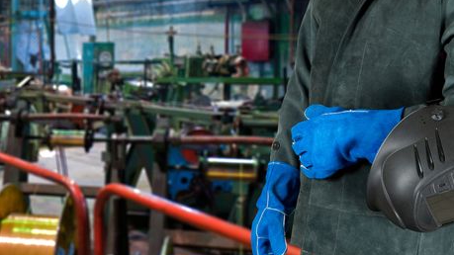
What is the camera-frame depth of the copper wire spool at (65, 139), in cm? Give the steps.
Edge pixels: (49, 137), (84, 138)
Actual size parallel to the image plane ~ 24.5 cm
Size in the image = sqrt((84 - 49)**2 + (138 - 137)**2) = 35 px
Focal length ~ 670 px
Depth = focal length * actual size / size in the image = 670 * 24.5 / 35 = 469.0 cm
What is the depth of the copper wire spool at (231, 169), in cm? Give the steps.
Edge pixels: (203, 165), (259, 167)
Actual size parallel to the image plane ~ 34.8 cm
Size in the image = sqrt((259 - 203)**2 + (167 - 165)**2) = 56 px
Depth = focal length * actual size / size in the image = 670 * 34.8 / 56 = 416.4 cm
